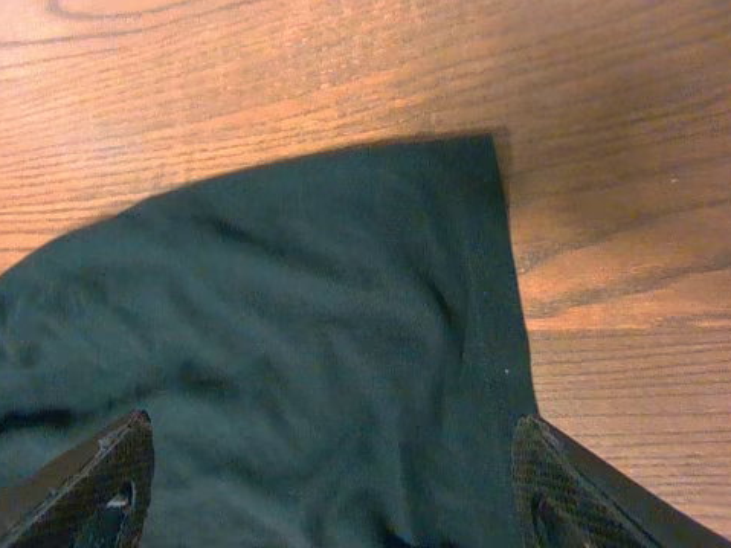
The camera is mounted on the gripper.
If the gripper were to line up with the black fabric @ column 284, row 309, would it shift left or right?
Left.
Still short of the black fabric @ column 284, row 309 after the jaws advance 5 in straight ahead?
Yep.
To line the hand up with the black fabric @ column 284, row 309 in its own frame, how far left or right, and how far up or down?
1.0 in left, 2.2 in down.
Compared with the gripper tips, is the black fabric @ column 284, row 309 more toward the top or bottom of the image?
Top.
